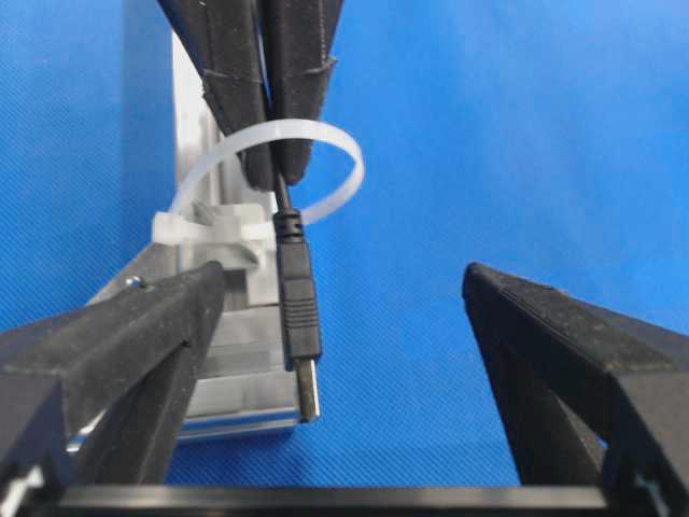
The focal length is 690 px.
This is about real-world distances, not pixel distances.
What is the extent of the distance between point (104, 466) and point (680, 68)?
0.266m

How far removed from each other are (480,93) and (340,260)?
9.0cm

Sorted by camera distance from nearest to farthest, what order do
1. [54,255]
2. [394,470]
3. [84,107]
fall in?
[394,470], [54,255], [84,107]

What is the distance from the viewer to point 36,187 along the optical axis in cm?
23.0

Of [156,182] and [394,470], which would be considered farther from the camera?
[156,182]

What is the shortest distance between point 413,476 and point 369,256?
7.1cm

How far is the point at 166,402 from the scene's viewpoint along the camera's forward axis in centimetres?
12.4

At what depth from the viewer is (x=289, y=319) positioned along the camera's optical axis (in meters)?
0.149

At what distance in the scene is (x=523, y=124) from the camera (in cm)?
25.8

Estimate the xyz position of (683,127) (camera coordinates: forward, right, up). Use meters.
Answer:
(0.263, 0.135, 0.049)

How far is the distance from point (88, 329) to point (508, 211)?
0.174 meters

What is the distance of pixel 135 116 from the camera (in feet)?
0.806

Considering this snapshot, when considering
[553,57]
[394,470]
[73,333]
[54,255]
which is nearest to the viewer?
[73,333]

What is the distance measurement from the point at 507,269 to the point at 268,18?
0.391 ft

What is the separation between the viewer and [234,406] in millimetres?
179

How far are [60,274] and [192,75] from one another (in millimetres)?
77

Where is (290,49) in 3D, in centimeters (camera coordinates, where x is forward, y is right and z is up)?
(15.8, -1.0, 4.7)

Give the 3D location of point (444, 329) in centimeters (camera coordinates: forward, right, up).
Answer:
(22.0, 3.6, -2.4)

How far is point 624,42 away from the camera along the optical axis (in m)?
0.279

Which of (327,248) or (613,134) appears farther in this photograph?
(613,134)

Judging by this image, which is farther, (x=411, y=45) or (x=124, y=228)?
(x=411, y=45)

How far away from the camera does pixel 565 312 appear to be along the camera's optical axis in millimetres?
109

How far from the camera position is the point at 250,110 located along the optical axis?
0.528 feet
